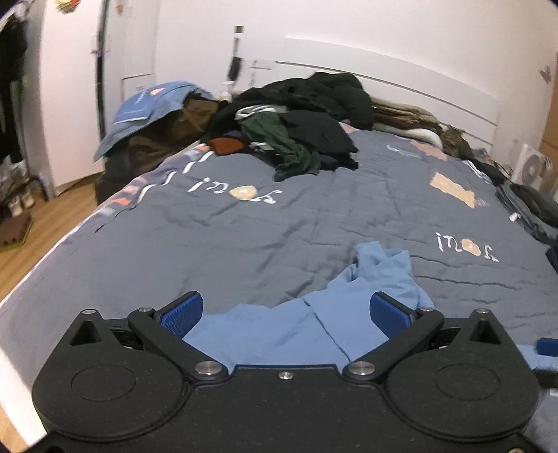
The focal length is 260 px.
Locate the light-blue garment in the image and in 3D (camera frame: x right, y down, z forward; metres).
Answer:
(314, 334), at (0.030, 0.114, 0.275)

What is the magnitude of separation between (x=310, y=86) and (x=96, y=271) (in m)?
1.411

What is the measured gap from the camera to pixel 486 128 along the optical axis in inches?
55.16

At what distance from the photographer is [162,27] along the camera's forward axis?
4.892 feet

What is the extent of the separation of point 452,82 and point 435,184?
1.191 metres

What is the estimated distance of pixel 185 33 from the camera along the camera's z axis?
1523 millimetres

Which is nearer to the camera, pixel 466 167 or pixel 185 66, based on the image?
pixel 466 167

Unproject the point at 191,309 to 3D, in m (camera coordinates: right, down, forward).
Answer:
(-0.049, 0.040, 0.126)

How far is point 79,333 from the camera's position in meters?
0.070

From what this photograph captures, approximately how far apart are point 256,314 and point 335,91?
1387mm

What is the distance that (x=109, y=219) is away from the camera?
42.7 centimetres

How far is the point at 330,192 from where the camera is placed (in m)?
0.618

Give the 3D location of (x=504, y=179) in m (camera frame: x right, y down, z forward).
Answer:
(1.096, -0.265, 0.967)

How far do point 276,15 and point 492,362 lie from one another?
2.048 m

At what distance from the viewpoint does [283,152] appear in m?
0.660

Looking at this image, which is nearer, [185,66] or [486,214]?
[486,214]

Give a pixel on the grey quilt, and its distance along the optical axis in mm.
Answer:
[243, 237], 441 mm

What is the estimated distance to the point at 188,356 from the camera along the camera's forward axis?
0.067 metres

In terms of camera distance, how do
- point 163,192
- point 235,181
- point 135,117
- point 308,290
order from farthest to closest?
point 135,117 → point 235,181 → point 163,192 → point 308,290
